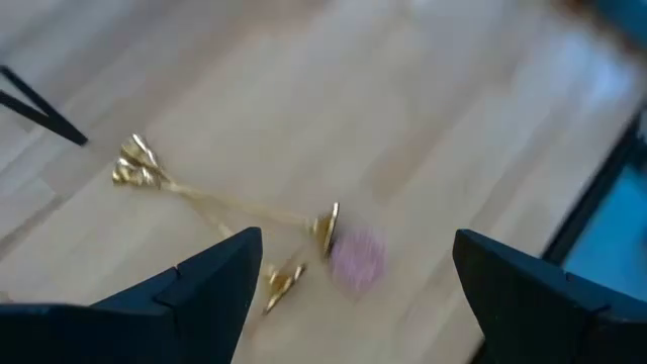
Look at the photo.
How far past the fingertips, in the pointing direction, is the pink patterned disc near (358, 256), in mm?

202 millimeters.

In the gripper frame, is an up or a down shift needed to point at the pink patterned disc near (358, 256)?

Down.

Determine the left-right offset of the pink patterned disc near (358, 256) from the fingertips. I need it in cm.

Right 2.3 centimeters.

